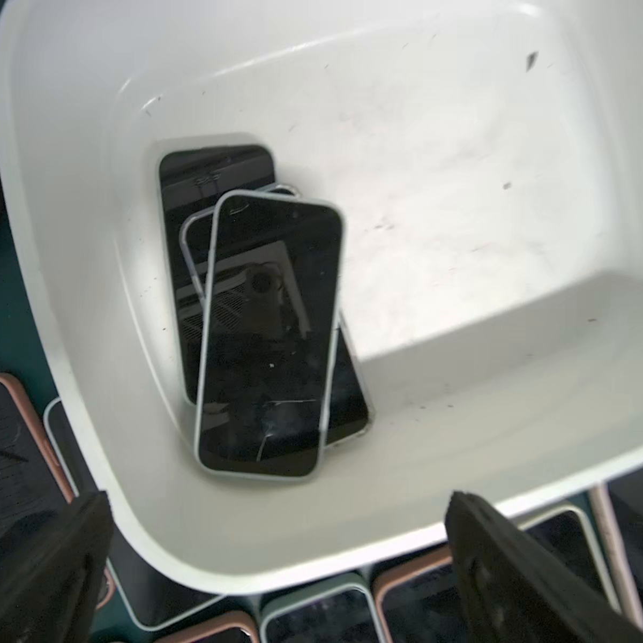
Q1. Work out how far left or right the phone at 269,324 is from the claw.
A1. Left by 0.6 centimetres.

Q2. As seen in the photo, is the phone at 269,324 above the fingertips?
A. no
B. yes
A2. B

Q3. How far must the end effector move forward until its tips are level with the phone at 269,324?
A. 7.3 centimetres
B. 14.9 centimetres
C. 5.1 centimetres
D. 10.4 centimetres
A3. D

